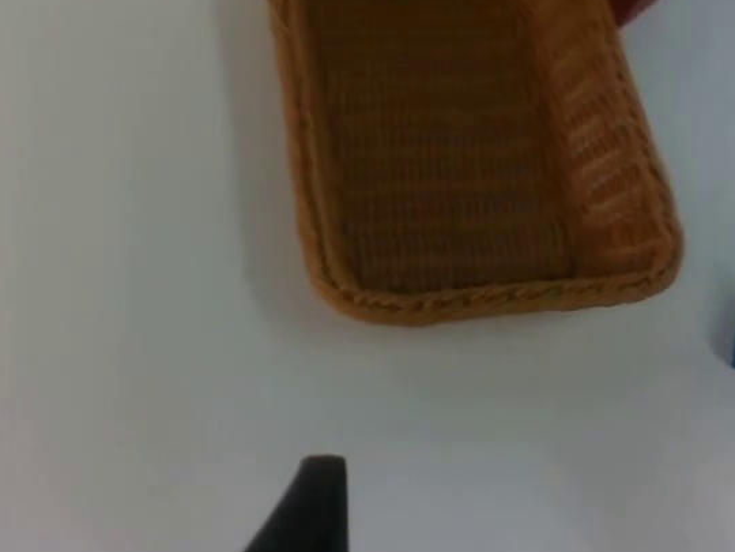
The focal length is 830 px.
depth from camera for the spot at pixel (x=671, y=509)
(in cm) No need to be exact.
44cm
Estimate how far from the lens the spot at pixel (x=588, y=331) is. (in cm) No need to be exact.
47cm
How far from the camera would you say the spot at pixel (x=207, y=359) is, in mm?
423mm
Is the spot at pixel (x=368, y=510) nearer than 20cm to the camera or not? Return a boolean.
false
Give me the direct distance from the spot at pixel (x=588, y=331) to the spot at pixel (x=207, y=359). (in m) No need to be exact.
0.21m
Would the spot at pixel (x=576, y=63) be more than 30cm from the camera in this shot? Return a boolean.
true
